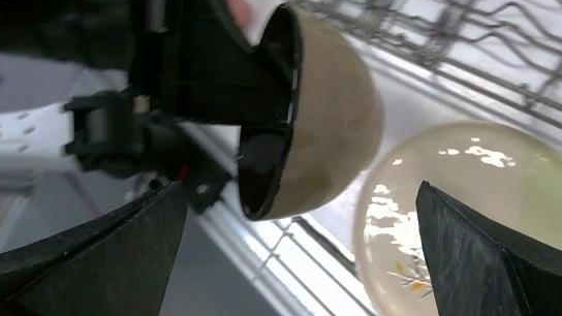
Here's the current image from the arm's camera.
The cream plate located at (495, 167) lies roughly 26.5 centimetres from the fingertips.
